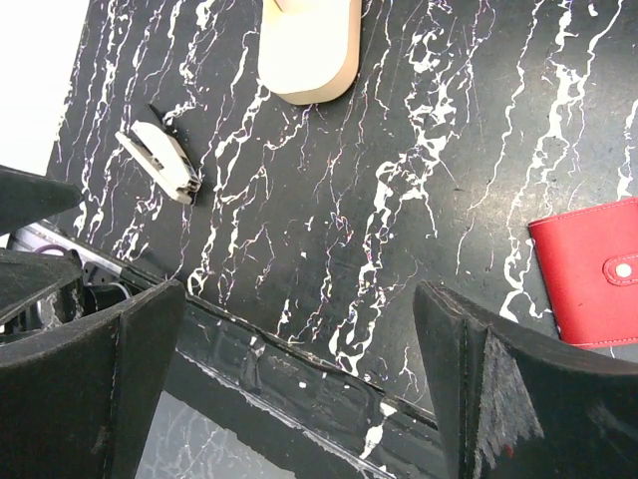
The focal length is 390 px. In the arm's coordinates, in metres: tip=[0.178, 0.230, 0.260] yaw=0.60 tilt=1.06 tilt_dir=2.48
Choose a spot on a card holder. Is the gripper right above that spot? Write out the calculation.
Card holder: at (588, 284)
Spot straight below the gripper: (430, 284)
Offset right in the picture ≈ 0.123 m
Offset up in the picture ≈ -0.001 m
Picture right, in the arm's axes = (cos(yaw), sin(yaw)) = (cos(0.60), sin(0.60)) = (0.825, 0.565)
Picture up, in the arm's axes = (-sin(yaw), cos(yaw)) = (-0.565, 0.825)
Move = offset right × picture right + offset up × picture up = 0.123 × (0.825, 0.565) + (-0.001) × (-0.565, 0.825) = (0.102, 0.069) m
Goal = tip + move = (0.178, 0.230) + (0.102, 0.069) = (0.280, 0.299) m
Distance to move = √(0.102² + 0.069²) = 0.123 m
Lined up (within 0.02 m)? 0.123 ≥ 0.02, so no
